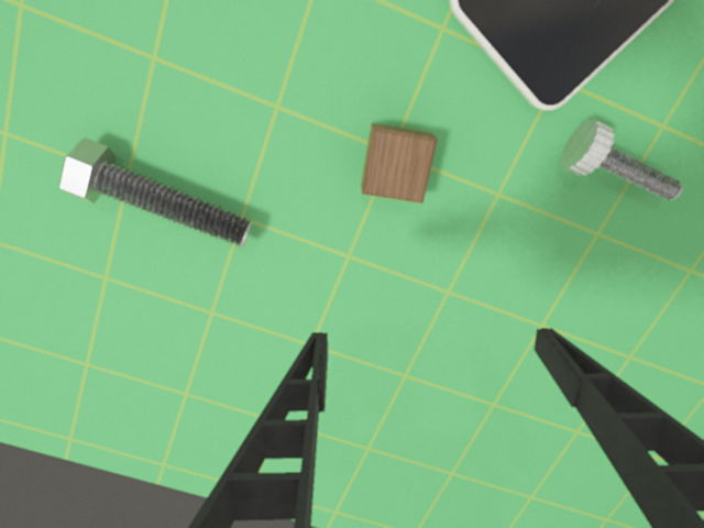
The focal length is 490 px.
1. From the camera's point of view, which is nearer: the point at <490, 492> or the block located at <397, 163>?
the block located at <397, 163>
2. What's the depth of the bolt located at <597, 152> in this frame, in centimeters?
about 21.3 centimeters
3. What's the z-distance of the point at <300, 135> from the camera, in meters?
about 0.232 meters
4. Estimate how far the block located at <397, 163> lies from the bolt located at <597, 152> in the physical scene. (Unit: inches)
about 3.4 inches
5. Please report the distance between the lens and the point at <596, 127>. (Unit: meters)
about 0.213 meters
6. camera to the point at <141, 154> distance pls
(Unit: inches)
about 9.2 inches
